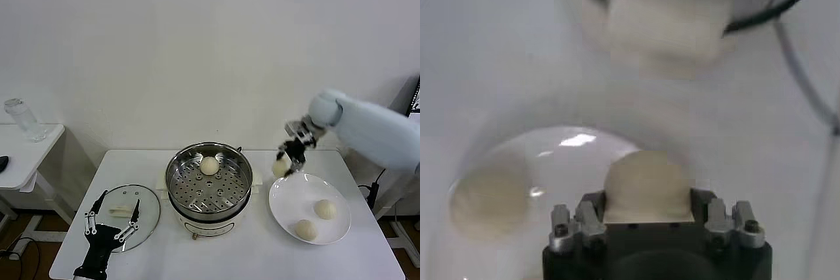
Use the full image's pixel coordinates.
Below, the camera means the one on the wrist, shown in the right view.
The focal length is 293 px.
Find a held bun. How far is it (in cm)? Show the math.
Pixel: (648, 186)
Endpoints: (604, 187), (689, 186)
Apparent size = sqrt((689 - 604)^2 + (187 - 186)^2) = 85 px
True size ≈ 6.8 cm
Depth = focal length * true size / apparent size = 293 * 6.8 / 85 = 23.4 cm
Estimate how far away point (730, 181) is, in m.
0.391
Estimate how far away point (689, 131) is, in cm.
38.9
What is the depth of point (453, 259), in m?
0.333
